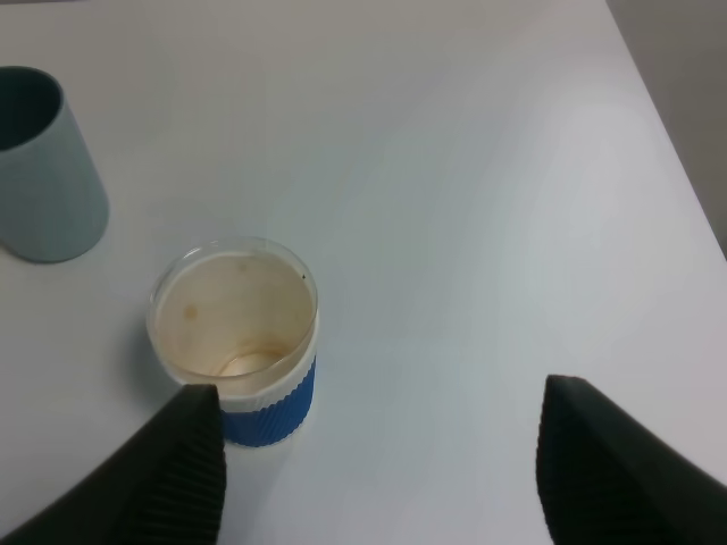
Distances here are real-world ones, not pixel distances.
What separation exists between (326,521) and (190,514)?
0.286 m

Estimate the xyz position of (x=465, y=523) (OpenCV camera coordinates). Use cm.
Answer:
(5.4, 13.5, 37.6)

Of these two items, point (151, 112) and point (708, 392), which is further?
point (151, 112)

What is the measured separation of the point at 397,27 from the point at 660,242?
31.7 centimetres

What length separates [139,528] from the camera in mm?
80

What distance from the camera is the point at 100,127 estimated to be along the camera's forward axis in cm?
53.6

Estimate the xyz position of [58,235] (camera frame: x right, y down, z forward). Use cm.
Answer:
(-19.1, -2.3, 43.4)

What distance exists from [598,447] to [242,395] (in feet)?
0.787

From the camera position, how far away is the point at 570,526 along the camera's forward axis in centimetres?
10.7

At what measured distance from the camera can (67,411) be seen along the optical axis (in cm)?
39.2

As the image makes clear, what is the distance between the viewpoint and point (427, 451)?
0.399 m

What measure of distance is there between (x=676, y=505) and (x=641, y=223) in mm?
490

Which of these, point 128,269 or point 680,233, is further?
point 680,233

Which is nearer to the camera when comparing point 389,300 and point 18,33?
point 389,300

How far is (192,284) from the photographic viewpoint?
34.5 cm

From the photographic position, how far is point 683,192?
55.8 cm

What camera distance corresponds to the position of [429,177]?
54.0 centimetres

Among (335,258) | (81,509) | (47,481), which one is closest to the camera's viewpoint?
(81,509)

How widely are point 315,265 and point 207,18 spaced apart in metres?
0.301

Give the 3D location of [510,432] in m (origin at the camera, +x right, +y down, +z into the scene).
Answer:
(0.086, 0.094, 0.412)

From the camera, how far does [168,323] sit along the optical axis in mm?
336

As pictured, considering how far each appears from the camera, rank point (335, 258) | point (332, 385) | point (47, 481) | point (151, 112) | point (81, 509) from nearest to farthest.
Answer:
point (81, 509)
point (47, 481)
point (332, 385)
point (335, 258)
point (151, 112)

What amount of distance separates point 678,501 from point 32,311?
16.72 inches
